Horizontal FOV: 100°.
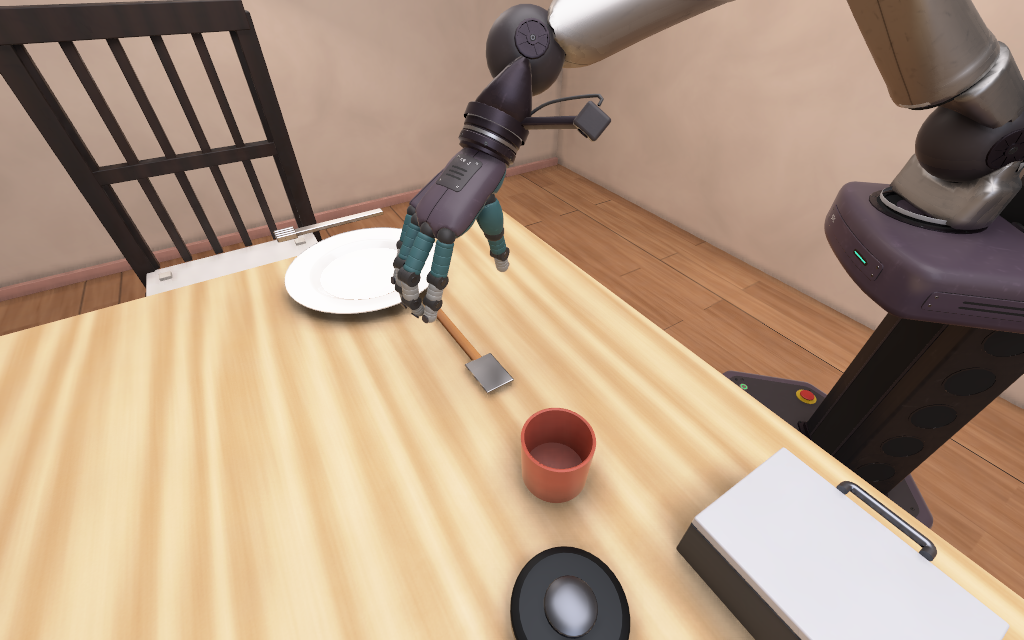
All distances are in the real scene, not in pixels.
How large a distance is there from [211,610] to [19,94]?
990 mm

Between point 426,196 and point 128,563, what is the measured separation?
408 mm

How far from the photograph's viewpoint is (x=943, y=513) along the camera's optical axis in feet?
3.814

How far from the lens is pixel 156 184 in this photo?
1.934 m

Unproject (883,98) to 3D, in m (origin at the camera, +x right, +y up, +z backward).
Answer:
(1.255, 0.748, -1.458)

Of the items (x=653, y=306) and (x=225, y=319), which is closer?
(x=225, y=319)

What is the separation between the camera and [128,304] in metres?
0.630

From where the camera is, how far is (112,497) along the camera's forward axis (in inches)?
16.09

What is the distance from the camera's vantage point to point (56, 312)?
178.3 centimetres

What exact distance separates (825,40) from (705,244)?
92.5 centimetres

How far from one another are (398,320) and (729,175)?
6.412ft

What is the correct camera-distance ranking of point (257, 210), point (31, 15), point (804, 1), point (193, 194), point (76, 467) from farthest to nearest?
1. point (257, 210)
2. point (804, 1)
3. point (193, 194)
4. point (31, 15)
5. point (76, 467)

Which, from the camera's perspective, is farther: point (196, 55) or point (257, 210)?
point (257, 210)

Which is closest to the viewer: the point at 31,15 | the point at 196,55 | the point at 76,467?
the point at 76,467

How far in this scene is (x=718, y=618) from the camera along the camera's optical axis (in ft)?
1.106

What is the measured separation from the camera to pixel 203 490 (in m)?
0.414

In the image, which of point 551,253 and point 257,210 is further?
point 257,210

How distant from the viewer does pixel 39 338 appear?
57.4 centimetres

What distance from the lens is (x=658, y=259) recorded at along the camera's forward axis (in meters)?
2.115

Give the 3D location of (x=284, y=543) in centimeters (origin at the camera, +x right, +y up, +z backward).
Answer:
(-19.9, -19.6, -37.8)

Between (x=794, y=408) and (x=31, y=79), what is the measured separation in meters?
1.739

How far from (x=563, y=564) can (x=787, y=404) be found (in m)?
1.026

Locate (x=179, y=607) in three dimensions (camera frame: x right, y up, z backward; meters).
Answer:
(-0.262, -0.227, -0.341)
